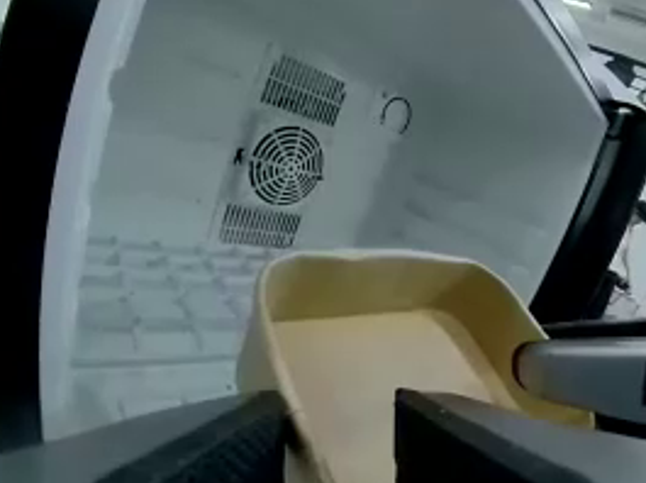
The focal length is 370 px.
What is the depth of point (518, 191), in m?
0.356
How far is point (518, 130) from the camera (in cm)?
35.9
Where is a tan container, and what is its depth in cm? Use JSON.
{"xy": [347, 328], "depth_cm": 16.4}
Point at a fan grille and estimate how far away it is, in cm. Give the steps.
Pixel: (288, 159)
Edges: (285, 128), (285, 206)
Size in pixels = 206 - 128 = 78 px
True size ≈ 7.8 cm
Distance = focal length × true size / size in pixels = 370 × 7.8 / 78 = 37.0 cm
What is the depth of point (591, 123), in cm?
29.8
